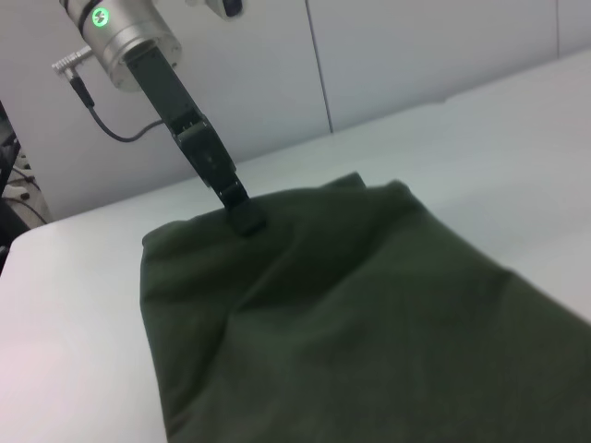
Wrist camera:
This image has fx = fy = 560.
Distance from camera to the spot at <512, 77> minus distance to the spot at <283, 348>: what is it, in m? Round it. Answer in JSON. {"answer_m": 0.49}
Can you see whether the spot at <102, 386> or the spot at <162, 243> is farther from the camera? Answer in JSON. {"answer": "spot at <162, 243>"}
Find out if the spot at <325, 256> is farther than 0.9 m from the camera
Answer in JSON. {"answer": false}
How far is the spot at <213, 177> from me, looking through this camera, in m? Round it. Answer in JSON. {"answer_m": 0.43}
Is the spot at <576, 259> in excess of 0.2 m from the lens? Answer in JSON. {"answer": true}
